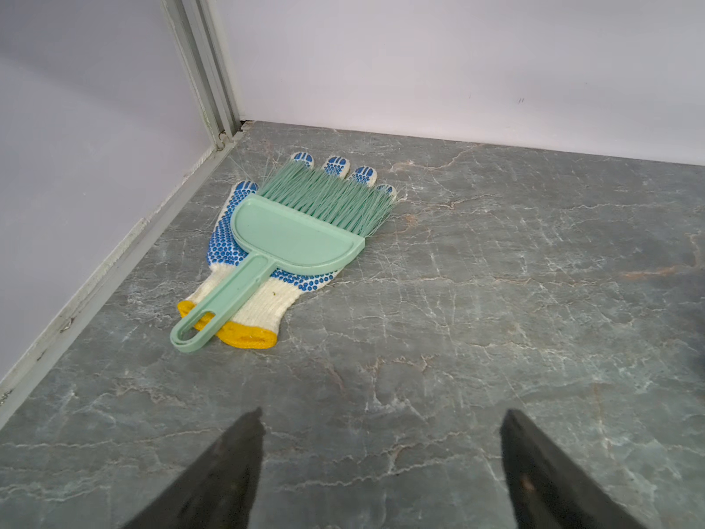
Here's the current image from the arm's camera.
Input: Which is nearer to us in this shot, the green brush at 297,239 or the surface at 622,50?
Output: green brush at 297,239
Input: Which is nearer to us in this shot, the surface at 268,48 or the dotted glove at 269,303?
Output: dotted glove at 269,303
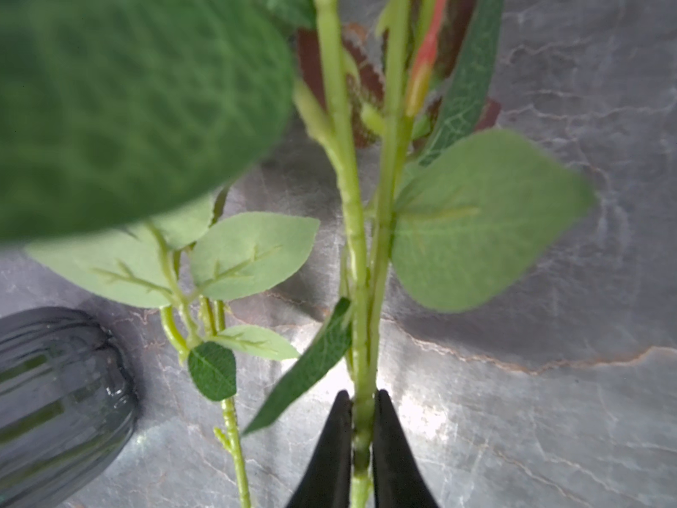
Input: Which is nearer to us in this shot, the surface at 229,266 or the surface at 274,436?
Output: surface at 229,266
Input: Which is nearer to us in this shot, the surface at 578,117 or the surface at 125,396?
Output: surface at 578,117
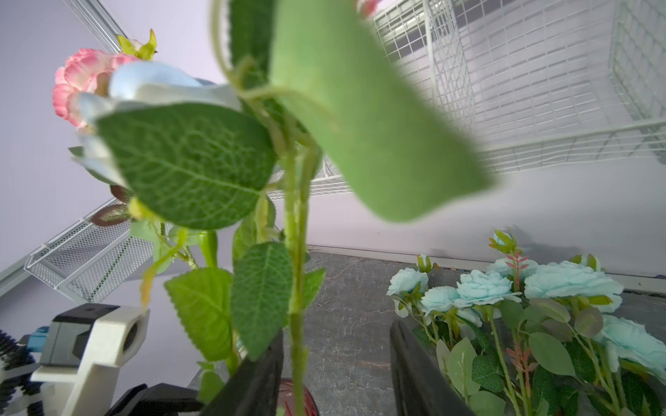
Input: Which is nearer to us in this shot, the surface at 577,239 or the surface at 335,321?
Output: surface at 577,239
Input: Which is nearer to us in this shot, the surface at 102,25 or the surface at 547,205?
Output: surface at 547,205
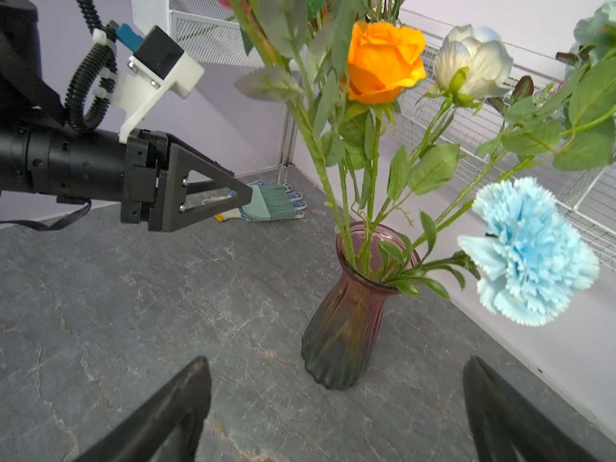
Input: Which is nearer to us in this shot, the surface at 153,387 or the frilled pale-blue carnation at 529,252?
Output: frilled pale-blue carnation at 529,252
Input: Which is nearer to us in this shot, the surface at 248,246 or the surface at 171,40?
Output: surface at 171,40
